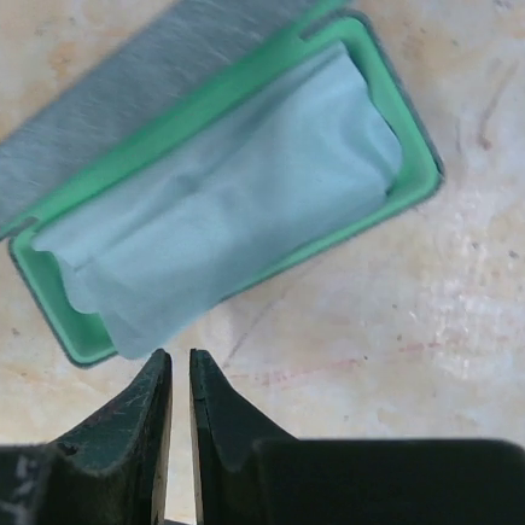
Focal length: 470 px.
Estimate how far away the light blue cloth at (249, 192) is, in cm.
18.7
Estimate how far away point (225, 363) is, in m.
0.204
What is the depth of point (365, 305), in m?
0.182
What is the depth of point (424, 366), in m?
0.181
